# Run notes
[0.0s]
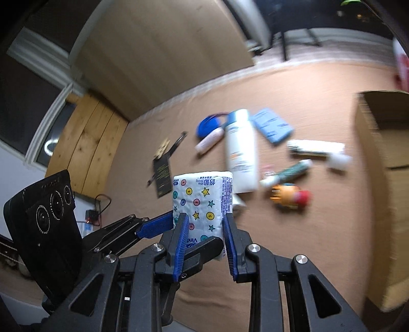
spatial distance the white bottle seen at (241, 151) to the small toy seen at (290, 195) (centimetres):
9.4
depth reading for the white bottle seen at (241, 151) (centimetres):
22.4
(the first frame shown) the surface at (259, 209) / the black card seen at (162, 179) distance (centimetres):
21.3
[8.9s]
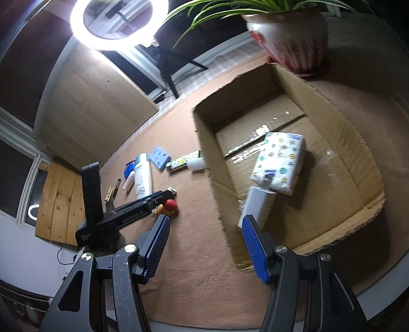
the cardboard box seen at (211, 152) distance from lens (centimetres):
22.2
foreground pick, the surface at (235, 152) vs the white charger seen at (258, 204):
white charger seen at (258, 204)
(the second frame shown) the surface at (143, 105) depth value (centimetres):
46.2
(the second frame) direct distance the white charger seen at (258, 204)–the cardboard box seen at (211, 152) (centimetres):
10.4
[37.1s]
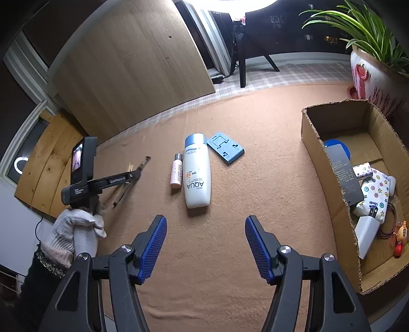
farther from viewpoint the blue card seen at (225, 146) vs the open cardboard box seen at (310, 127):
blue card
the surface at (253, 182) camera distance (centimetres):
23.2
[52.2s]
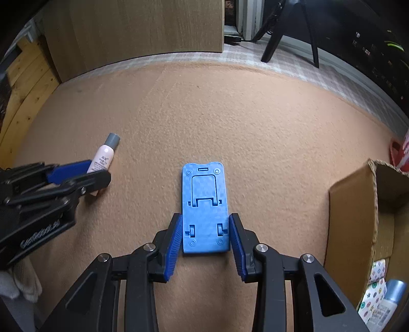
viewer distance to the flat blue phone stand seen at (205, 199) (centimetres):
12.3
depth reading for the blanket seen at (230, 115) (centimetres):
16.5
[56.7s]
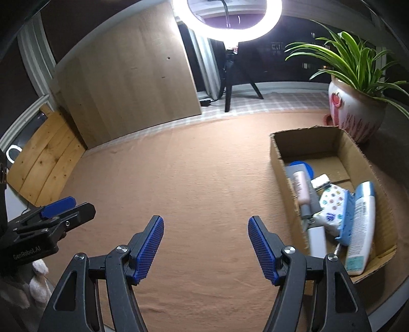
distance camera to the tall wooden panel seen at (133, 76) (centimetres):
38.7
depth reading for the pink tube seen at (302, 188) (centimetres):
19.6
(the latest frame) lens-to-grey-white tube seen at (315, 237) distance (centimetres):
14.8
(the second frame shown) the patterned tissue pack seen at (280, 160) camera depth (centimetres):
16.6
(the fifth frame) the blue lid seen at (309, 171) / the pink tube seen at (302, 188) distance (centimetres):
5.8
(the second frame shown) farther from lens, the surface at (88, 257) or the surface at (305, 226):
surface at (305, 226)
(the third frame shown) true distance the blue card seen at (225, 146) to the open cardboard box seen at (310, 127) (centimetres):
15.1
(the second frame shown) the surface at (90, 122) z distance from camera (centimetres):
46.3
